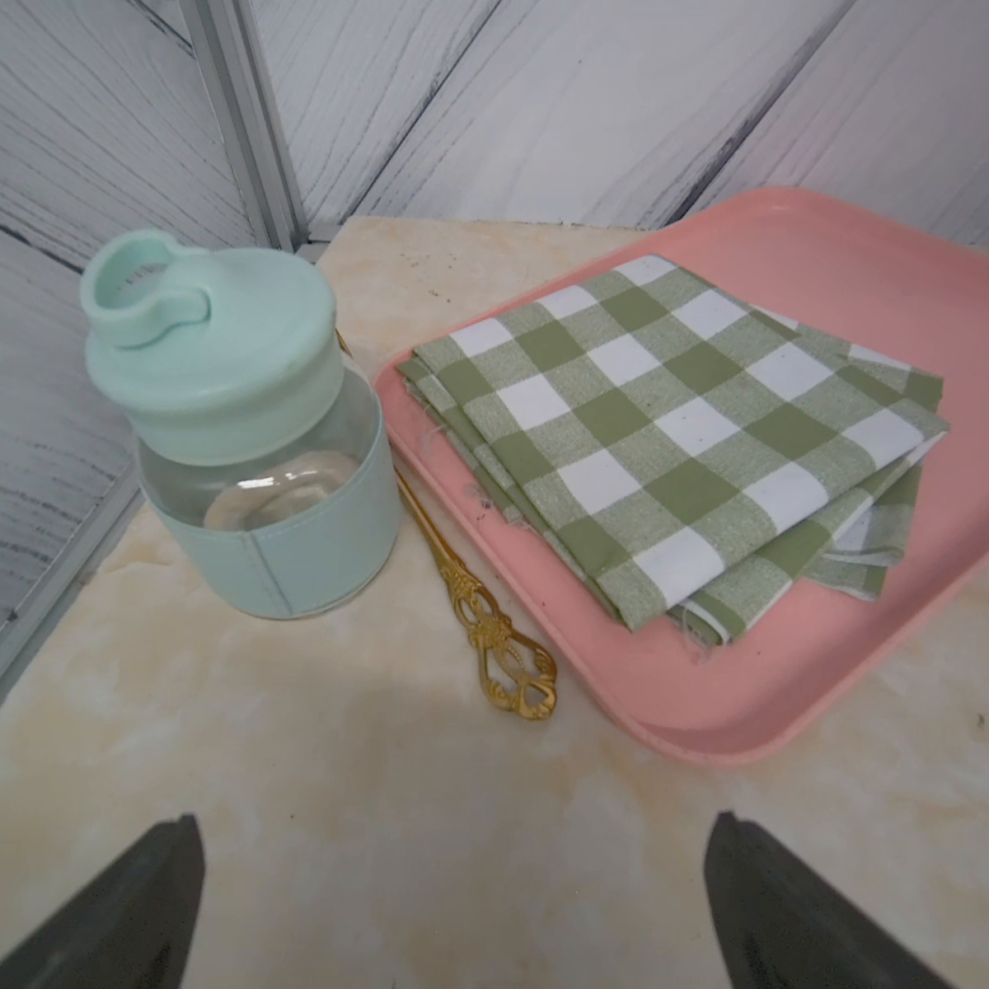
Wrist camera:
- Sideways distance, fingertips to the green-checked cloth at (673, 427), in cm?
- 9.6 cm right to line up with the green-checked cloth at (673, 427).
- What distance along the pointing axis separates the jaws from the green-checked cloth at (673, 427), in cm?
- Roughly 15.4 cm.
